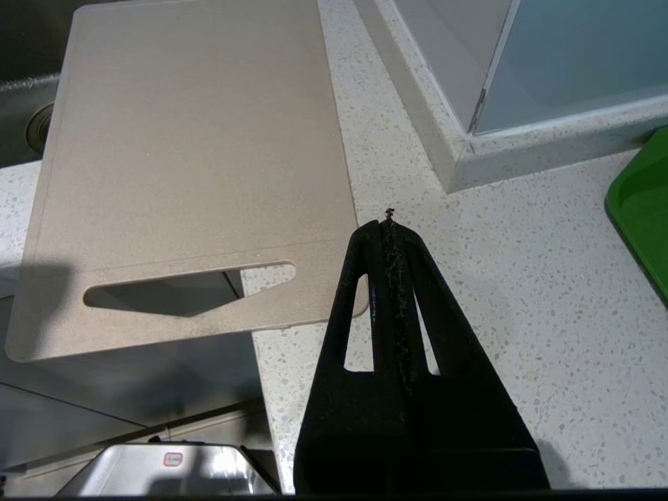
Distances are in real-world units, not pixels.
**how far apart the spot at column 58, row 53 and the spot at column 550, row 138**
721 mm.

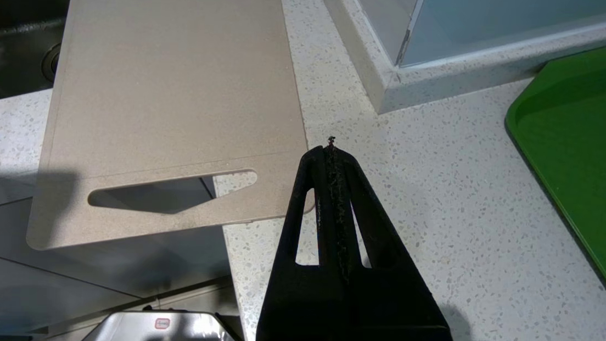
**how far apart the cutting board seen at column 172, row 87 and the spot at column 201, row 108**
42 mm.

